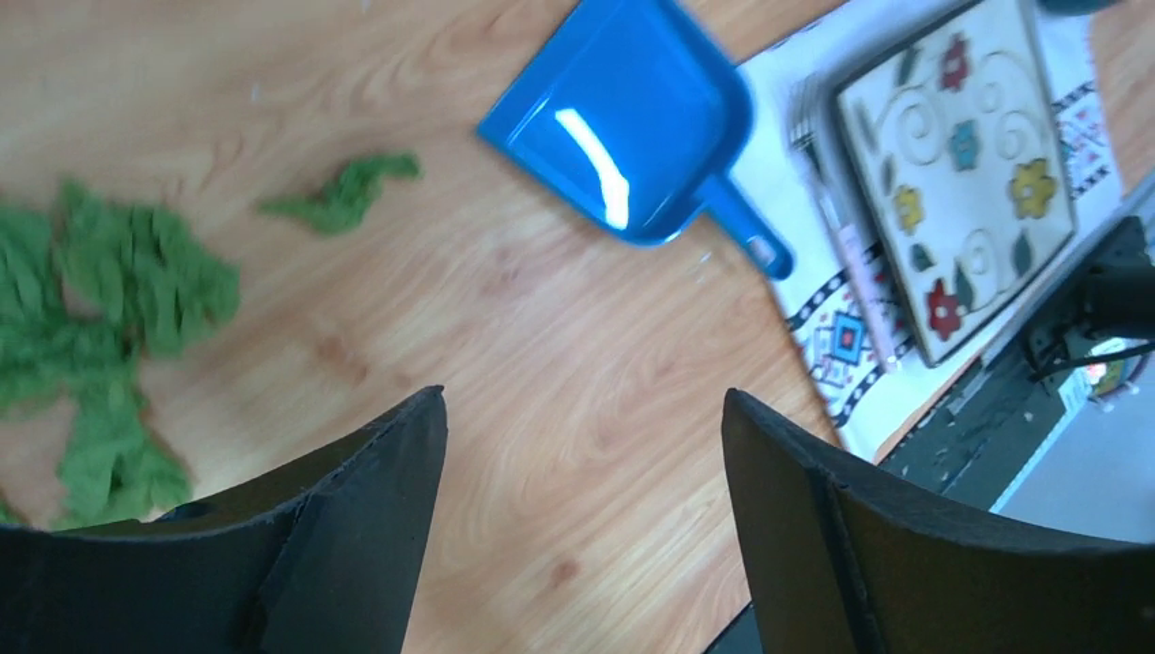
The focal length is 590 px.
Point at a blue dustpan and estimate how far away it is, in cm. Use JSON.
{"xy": [623, 115], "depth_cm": 31.8}
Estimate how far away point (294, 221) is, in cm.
25.8
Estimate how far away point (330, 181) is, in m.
0.262
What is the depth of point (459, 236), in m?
0.289
